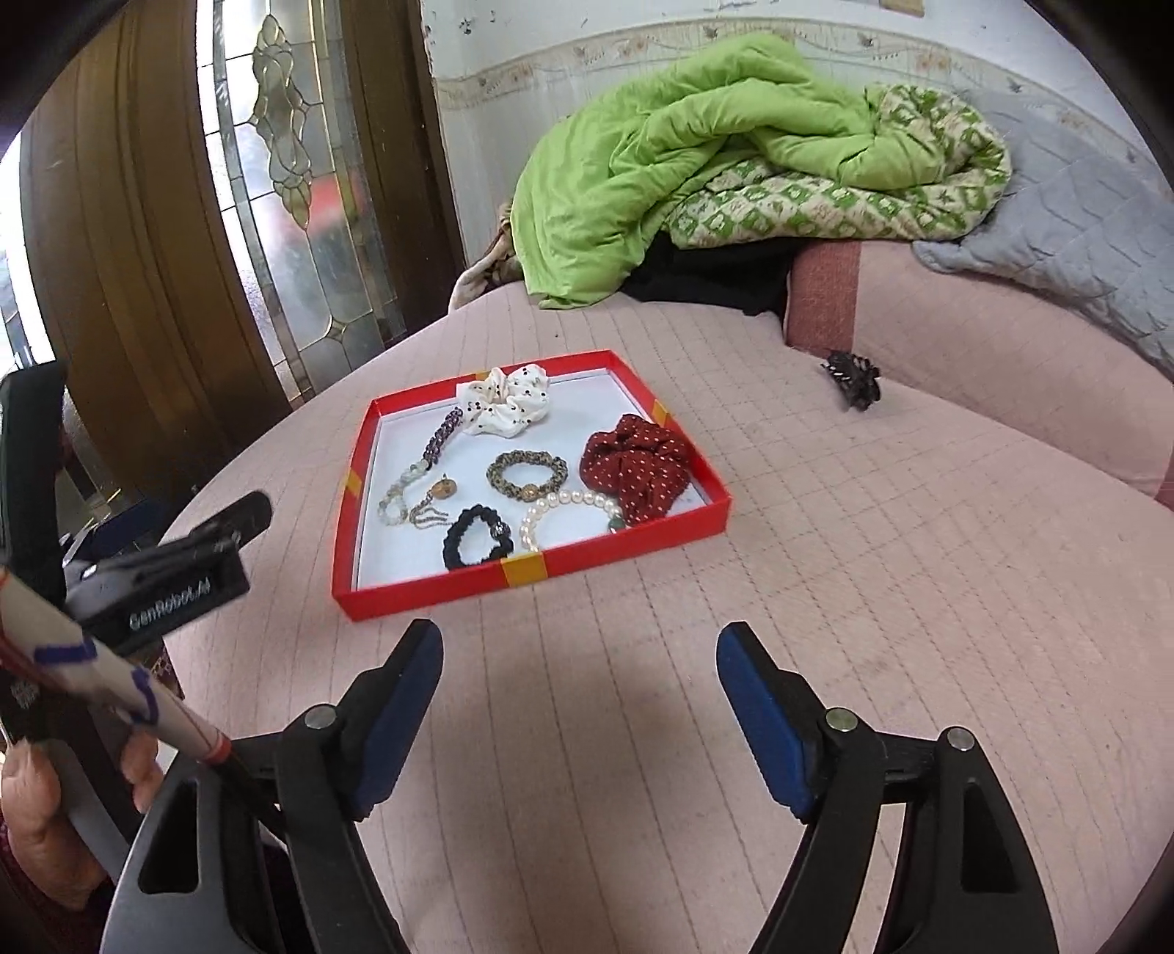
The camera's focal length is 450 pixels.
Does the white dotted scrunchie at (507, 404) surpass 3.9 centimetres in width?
Yes.
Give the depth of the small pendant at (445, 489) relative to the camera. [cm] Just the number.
33.6
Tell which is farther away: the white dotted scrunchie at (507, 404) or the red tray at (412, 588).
white dotted scrunchie
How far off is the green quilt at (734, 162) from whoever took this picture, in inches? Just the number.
20.0
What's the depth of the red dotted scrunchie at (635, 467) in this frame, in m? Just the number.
0.299
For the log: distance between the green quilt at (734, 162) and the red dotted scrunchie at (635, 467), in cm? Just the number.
57.6
